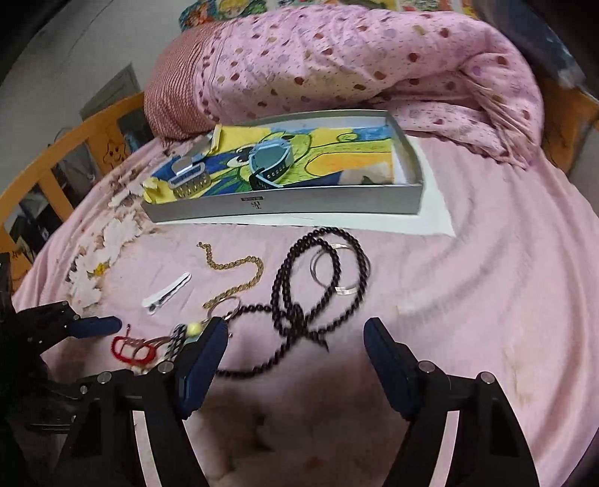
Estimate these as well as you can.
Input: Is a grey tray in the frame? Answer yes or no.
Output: Yes.
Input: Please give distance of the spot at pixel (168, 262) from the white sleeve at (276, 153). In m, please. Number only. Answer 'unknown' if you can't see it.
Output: unknown
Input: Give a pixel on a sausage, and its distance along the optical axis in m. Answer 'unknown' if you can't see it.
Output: unknown
